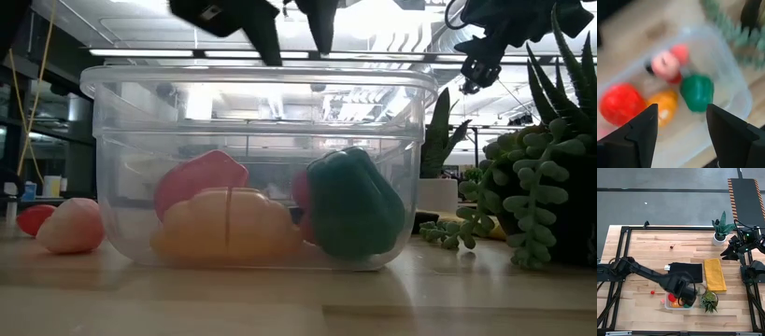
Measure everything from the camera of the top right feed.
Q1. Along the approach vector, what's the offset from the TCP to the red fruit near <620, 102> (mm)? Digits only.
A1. 58

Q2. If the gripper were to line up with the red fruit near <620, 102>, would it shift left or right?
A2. left

